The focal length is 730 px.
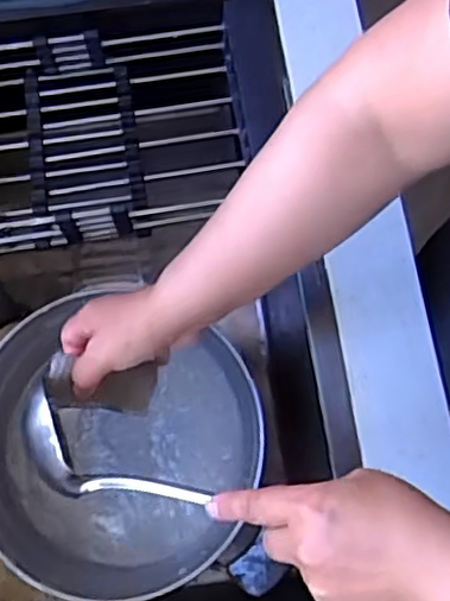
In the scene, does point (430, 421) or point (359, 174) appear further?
point (430, 421)

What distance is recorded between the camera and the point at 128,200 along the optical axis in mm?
707

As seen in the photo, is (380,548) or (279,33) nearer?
(380,548)

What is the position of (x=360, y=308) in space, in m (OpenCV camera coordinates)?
(0.109, 0.005, 0.600)

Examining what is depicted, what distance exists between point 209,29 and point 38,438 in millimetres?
414

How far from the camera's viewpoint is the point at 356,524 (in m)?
0.412

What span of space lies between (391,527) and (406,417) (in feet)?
0.582

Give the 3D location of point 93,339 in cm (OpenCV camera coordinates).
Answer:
(-9.7, 2.8, 54.2)

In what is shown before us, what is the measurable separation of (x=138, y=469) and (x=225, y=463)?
0.084m

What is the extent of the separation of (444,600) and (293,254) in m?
0.214

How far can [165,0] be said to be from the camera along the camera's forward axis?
0.665 metres

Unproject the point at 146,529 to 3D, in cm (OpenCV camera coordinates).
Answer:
(-7.4, 21.2, 70.4)

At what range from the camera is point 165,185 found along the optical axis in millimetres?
711

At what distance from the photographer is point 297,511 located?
430mm

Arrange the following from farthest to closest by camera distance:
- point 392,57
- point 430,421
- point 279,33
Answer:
point 279,33 > point 430,421 > point 392,57

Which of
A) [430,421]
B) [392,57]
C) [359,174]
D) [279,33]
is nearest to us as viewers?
[392,57]

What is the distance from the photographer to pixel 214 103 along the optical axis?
0.727 metres

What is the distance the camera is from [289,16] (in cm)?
68.2

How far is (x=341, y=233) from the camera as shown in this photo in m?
0.476

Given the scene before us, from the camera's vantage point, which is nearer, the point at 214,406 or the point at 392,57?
the point at 392,57

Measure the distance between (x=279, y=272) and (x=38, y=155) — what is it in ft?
1.081

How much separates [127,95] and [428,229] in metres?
0.322

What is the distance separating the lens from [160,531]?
2.308 ft
